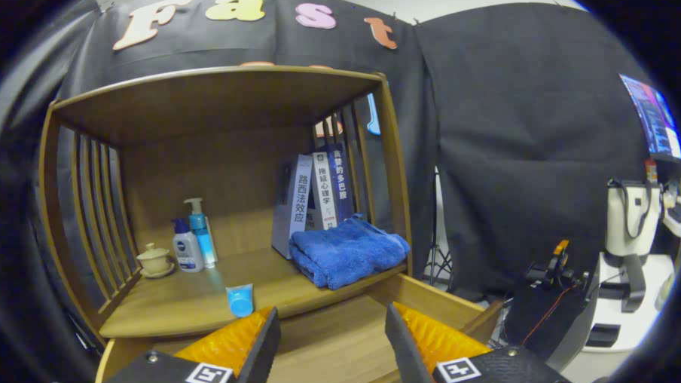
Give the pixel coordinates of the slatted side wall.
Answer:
(97,214)

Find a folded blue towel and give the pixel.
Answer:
(346, 250)

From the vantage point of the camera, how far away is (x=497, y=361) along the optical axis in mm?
53

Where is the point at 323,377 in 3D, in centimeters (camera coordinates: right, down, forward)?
(-2.2, 30.1, 25.4)

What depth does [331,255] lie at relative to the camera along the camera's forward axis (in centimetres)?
34.6

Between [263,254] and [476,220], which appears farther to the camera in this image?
[476,220]

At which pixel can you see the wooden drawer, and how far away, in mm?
(334, 365), 282 mm

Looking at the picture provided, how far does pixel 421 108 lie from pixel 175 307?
4.100ft

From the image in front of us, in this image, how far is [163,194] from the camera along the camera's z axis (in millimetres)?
499

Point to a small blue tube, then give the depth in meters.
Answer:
[240, 300], 0.258 meters

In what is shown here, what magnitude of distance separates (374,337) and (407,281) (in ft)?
0.414

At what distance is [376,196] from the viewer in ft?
3.085

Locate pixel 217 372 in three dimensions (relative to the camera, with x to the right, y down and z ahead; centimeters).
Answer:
(-4.2, 6.9, 5.3)

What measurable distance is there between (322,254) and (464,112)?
113.1cm

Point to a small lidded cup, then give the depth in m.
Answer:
(154, 258), 0.395 m

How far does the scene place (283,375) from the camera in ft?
0.845

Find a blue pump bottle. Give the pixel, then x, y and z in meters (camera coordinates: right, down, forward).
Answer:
[200,233], at (-0.309, 0.099, 0.476)

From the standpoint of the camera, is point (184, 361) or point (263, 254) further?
point (263, 254)

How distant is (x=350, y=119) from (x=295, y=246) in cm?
33.7

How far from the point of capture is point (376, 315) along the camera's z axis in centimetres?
41.5

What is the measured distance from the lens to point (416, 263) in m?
1.174

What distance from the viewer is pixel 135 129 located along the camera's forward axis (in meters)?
0.372

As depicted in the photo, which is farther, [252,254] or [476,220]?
[476,220]
